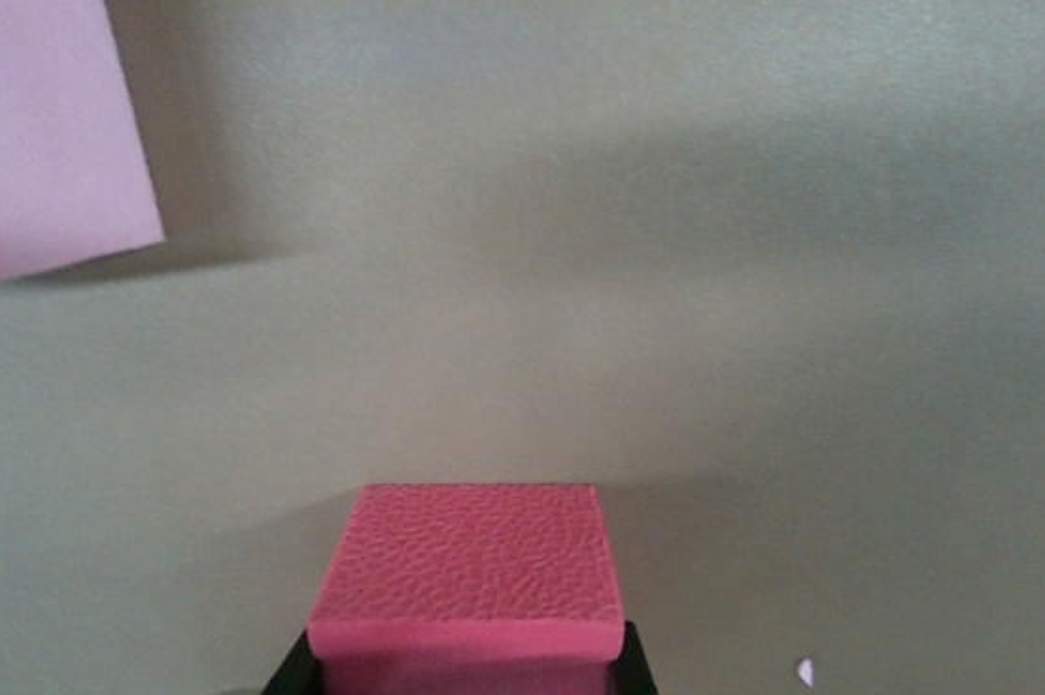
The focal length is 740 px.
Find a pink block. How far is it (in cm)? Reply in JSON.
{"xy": [467, 620], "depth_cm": 12.8}
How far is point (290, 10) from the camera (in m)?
0.15
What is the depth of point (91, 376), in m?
0.17
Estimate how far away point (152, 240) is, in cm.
15.9
